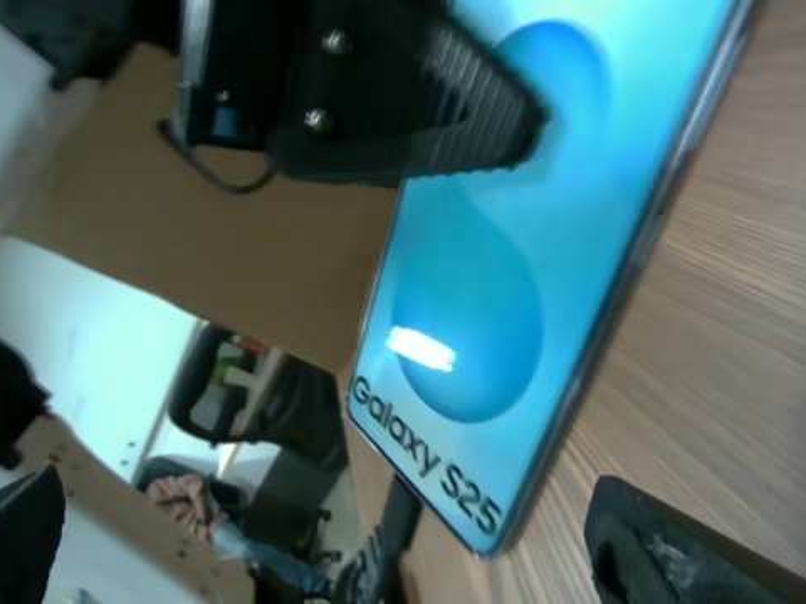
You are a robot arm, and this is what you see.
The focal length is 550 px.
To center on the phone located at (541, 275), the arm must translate right.
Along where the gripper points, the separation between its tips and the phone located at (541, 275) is 3.0 cm.
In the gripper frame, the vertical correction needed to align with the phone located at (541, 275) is 3.0 cm up.
